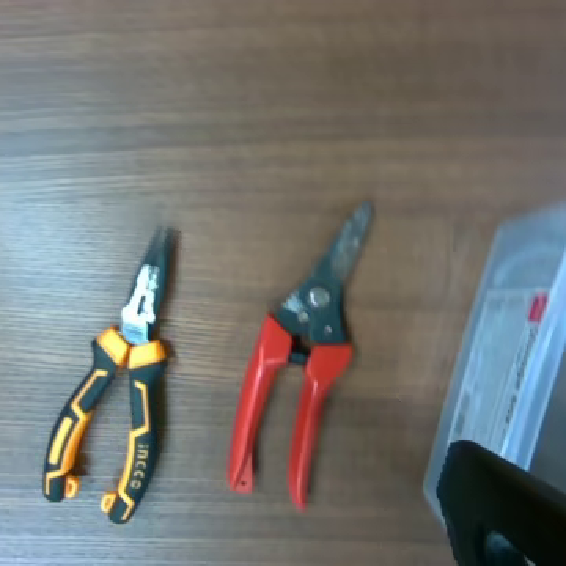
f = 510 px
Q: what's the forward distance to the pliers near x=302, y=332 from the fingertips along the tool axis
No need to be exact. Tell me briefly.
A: 17cm more.
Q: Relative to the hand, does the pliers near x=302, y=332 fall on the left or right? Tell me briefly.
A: That's right.
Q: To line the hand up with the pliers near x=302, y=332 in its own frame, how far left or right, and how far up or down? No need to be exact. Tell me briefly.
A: Shift 5cm right and 7cm down.
